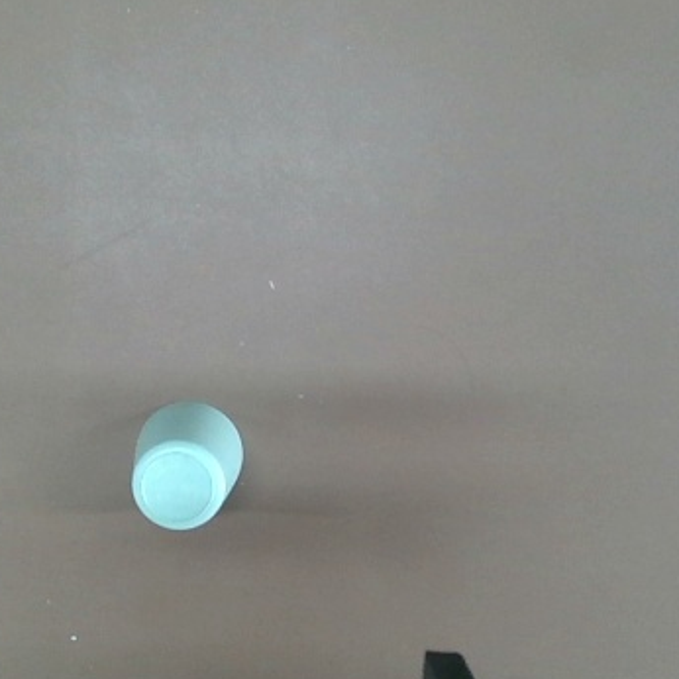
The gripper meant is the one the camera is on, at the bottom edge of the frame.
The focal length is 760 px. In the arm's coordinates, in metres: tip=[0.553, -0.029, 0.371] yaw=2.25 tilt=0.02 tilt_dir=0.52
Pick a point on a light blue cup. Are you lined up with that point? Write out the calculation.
Light blue cup: at (189, 450)
Going straight down, the gripper lands at: (239, 404)
Gap right in the image ≈ -0.028 m
Gap up in the image ≈ -0.014 m
Image right, in the arm's axes = (cos(yaw), sin(yaw)) = (cos(2.25), sin(2.25)) = (-0.628, 0.778)
Image up, in the arm's axes = (-sin(yaw), cos(yaw)) = (-0.778, -0.628)
Move = gap right * image right + gap up * image up = -0.028 * (-0.628, 0.778) + (-0.014) * (-0.778, -0.628) = (0.028, -0.013) m
Target = tip + move = (0.553, -0.029) + (0.028, -0.013) = (0.581, -0.042) m
Distance to move = sqrt(0.028^2 + (-0.013)^2) = 0.031 m
Lined up (within 0.02 m)? 0.031 >= 0.02, so no
